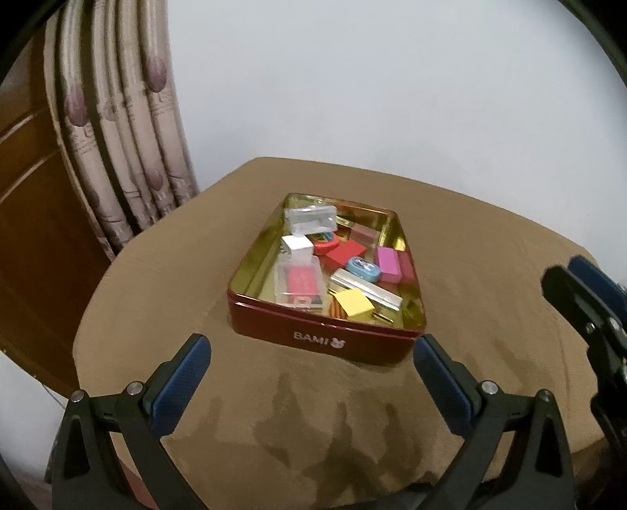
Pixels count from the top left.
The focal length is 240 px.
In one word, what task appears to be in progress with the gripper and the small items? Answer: Sorting
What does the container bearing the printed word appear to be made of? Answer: Metal
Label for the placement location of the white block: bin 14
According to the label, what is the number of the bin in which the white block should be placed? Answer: Bin 14
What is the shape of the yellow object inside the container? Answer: Roughly a cube
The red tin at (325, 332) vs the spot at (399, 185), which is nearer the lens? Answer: the red tin at (325, 332)
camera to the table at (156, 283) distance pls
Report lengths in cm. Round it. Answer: 26 centimetres
